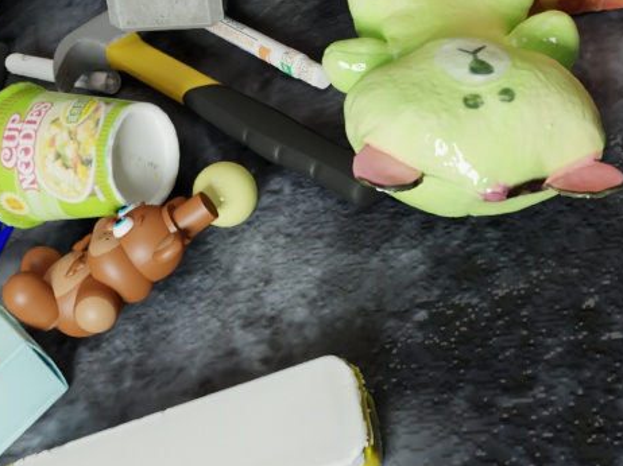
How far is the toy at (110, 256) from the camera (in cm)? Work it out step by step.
Edge pixels: (3, 305), (216, 211)
Real size ≈ 13.8 cm
Size in pixels = sqrt((216 - 3)^2 + (305 - 211)^2) = 233 px
Focal length ≈ 1240 px
Distance from the camera = focal length * real size / size in pixels = 1240 * 13.8 / 233 = 73.4 cm
